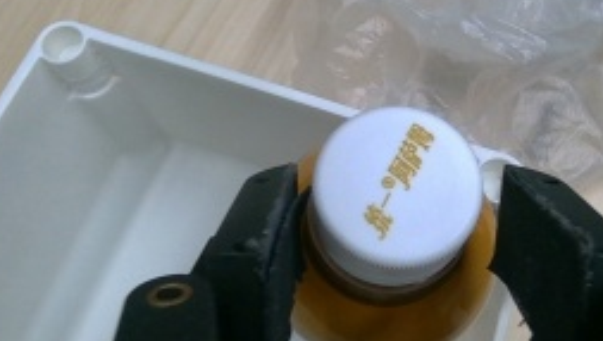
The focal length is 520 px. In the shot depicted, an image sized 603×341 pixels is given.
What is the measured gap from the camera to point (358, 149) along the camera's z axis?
0.280 feet

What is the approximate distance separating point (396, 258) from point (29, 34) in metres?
0.299

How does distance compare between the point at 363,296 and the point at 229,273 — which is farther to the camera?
the point at 363,296

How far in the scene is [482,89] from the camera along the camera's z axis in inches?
7.97

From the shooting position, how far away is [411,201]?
0.082m

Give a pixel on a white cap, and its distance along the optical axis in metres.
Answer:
[396,194], 0.082 metres

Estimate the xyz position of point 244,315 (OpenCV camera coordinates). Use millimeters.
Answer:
(-8, 21, 74)

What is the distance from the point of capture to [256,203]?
8.8 cm

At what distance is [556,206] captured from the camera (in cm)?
8.0

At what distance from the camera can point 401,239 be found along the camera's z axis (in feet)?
0.261

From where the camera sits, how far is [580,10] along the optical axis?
0.657 ft

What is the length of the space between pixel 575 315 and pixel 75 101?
212mm

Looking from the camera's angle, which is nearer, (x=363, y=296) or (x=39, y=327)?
(x=363, y=296)

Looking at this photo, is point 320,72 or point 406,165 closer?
point 406,165

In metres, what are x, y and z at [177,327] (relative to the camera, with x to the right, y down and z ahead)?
(-0.014, 0.019, 0.063)

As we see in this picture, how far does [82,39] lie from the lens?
209 millimetres

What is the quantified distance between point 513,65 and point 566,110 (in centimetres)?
6.4
